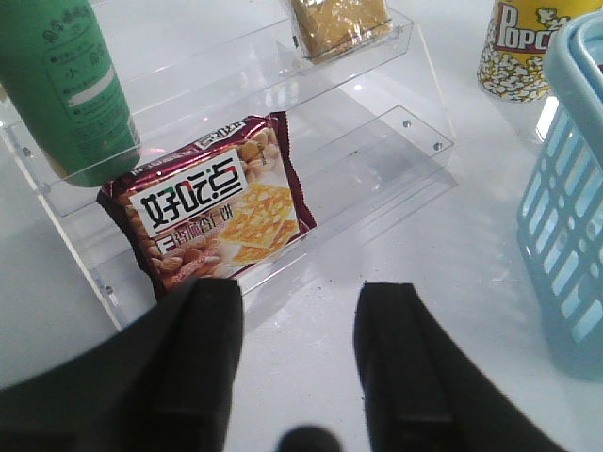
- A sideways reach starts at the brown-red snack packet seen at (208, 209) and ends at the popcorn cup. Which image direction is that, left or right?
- Right
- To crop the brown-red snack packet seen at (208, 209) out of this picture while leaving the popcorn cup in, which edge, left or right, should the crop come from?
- Left
